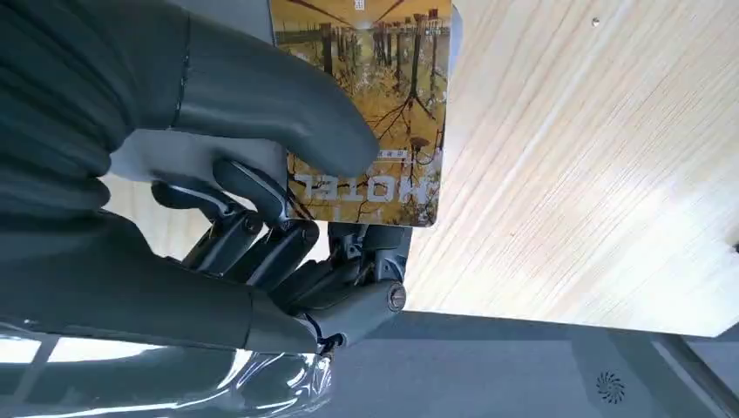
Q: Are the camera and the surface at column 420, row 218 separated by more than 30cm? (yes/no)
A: No.
